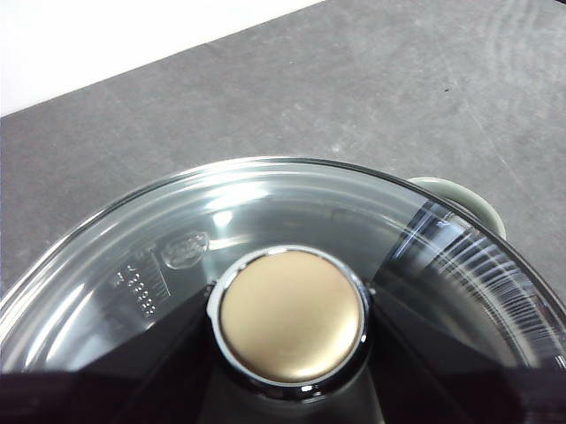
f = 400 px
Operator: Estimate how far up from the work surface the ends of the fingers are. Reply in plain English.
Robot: The drop is 18.1 centimeters.
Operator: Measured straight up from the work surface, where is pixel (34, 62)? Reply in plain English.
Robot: It's 4.9 centimeters up.
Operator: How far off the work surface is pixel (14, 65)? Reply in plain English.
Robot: Its height is 5.4 centimeters.
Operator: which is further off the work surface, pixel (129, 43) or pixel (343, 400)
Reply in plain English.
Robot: Pixel (343, 400) is higher.
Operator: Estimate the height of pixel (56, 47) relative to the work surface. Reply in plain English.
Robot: It's 5.8 centimeters up.
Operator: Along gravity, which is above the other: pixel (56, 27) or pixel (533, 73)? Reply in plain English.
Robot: It's pixel (56, 27).
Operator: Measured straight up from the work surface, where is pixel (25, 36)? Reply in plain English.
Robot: It's 8.0 centimeters up.
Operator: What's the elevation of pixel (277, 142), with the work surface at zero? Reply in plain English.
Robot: It's 0.0 centimeters up.
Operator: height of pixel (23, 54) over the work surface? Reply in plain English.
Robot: Its height is 6.3 centimeters.
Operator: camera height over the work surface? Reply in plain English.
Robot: The camera is at 30.1 centimeters.
